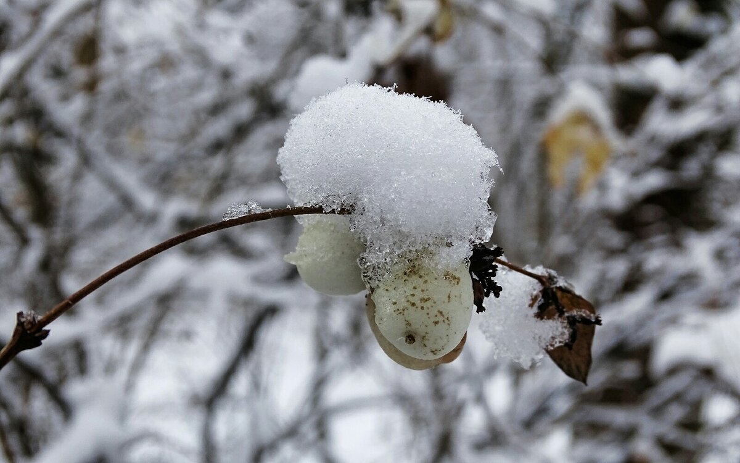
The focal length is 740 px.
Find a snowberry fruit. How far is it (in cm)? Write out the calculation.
Location: (424, 308)
Edges: (377, 325), (472, 292)
Span in pixels = √((472 - 377)² + (325 - 292)²) = 101 px
Physical span ≈ 1.1 cm
Distance from the camera = focal length × physical span / span in pixels = 740 × 1.1 / 101 = 8.1 cm
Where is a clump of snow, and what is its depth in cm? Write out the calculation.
Location: (393, 173)
Edges: (292, 121), (492, 226)
Span in pixels = √((492 - 292)² + (226 - 121)²) = 226 px
Physical span ≈ 2.5 cm
Distance from the camera = focal length × physical span / span in pixels = 740 × 2.5 / 226 = 8.2 cm
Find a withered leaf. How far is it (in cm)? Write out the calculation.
Location: (578, 326)
Edges: (561, 287), (584, 384)
Span in pixels = √((584 - 561)² + (384 - 287)²) = 100 px
Physical span ≈ 1.2 cm
Distance from the camera = focal length × physical span / span in pixels = 740 × 1.2 / 100 = 8.9 cm
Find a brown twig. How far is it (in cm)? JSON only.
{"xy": [525, 271], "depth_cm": 8.6}
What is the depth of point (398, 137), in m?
0.08
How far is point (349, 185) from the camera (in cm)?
8.1
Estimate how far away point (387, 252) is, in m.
0.08
